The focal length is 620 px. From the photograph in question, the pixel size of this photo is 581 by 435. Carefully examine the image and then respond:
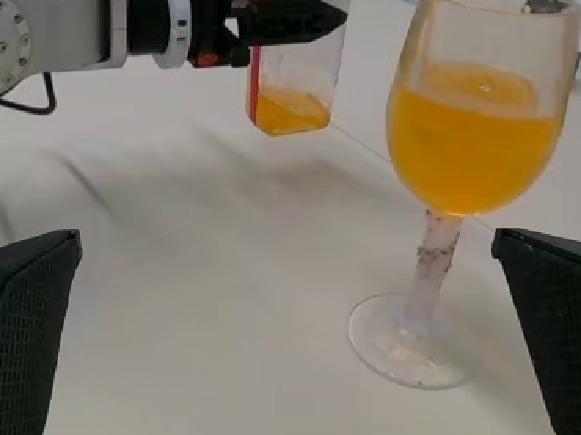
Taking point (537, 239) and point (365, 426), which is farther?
point (365, 426)

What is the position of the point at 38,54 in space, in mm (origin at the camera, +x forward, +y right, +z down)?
(301, -129, -84)

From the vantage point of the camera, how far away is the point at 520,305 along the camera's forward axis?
4.04 inches

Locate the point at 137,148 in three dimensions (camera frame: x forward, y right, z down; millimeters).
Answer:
(459, -116, -53)

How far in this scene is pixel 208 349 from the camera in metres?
0.30

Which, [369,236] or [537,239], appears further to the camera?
[369,236]

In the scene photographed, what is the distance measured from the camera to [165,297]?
1.069 feet

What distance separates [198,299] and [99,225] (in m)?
0.09

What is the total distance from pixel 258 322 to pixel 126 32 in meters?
0.17

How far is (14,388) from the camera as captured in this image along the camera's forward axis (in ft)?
0.23

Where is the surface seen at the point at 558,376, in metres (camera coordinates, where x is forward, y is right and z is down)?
(0.090, 0.037, 0.022)

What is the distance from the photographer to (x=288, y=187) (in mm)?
437

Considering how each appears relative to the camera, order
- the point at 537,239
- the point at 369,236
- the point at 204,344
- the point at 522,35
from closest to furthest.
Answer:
the point at 537,239 → the point at 522,35 → the point at 204,344 → the point at 369,236

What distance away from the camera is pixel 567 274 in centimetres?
8.7

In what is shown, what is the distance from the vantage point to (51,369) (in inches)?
3.36

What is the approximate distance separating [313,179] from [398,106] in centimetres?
20.4

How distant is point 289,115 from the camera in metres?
0.41

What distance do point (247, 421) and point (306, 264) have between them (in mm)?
119

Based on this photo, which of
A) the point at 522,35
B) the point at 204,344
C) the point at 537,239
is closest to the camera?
the point at 537,239

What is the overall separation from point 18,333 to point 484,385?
27.0cm

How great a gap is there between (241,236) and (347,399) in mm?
132

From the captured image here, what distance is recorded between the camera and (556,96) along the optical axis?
230 mm

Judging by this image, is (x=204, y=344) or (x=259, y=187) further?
(x=259, y=187)
